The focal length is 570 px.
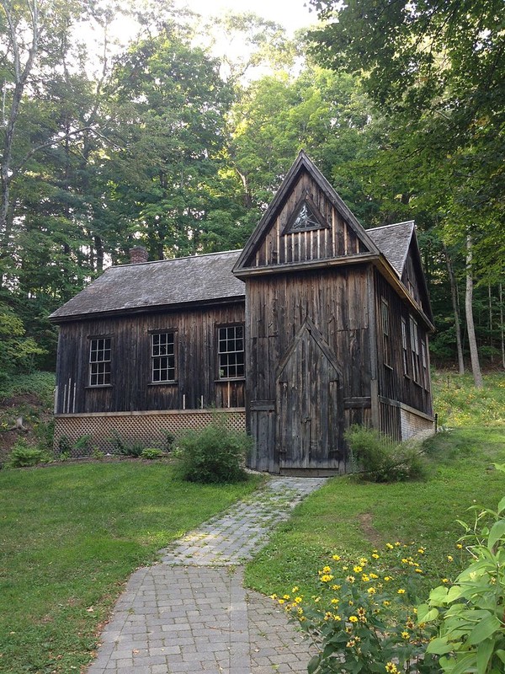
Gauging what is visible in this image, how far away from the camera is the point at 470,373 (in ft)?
104

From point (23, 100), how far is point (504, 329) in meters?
28.2

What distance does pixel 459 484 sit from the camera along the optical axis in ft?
36.9

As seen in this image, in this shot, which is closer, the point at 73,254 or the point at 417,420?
the point at 417,420

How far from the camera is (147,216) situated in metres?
35.6

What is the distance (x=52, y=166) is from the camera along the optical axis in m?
33.6

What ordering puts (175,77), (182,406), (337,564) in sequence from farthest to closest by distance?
(175,77), (182,406), (337,564)

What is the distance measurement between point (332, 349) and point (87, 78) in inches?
1000

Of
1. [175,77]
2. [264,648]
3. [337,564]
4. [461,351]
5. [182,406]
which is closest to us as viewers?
[264,648]

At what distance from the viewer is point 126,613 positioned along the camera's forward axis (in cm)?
580

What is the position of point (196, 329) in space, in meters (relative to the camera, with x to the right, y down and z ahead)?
(-1.82, -0.23, 18.53)

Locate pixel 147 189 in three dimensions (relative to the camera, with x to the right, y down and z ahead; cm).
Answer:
(-605, -847, 3294)

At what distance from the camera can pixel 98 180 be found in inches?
1422

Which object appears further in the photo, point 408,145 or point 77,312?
point 77,312

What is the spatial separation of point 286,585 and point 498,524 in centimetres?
482

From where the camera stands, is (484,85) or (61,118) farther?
(61,118)

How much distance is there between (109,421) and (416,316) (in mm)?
11664

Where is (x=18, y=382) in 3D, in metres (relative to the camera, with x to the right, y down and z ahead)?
(-11.20, 2.19, 27.27)

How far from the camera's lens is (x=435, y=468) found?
13.1 meters

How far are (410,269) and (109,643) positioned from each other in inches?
696

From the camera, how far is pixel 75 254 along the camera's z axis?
35.1 metres

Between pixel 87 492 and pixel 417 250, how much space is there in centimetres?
1496

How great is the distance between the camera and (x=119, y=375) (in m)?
19.6
